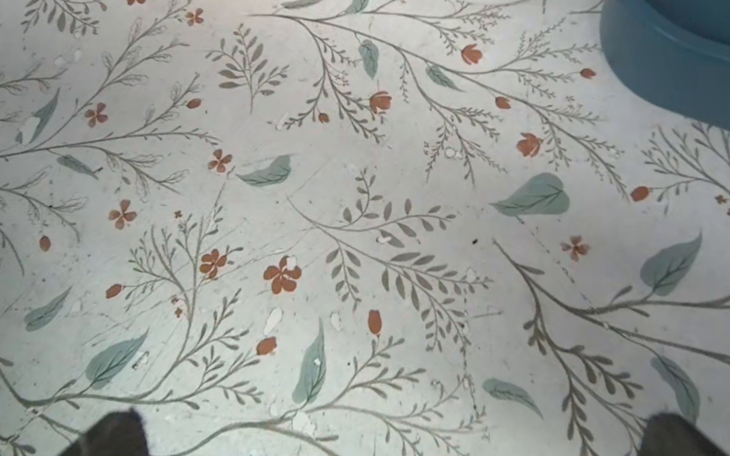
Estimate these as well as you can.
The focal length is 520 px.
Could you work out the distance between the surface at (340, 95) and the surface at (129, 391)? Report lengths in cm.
About 16.5 cm, straight-line.
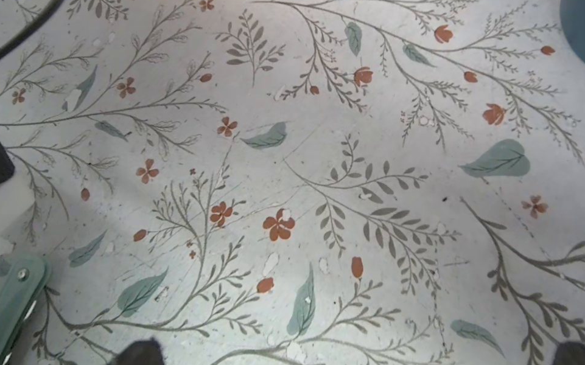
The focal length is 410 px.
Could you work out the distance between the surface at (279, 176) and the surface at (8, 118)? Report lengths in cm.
About 21.1 cm, straight-line.
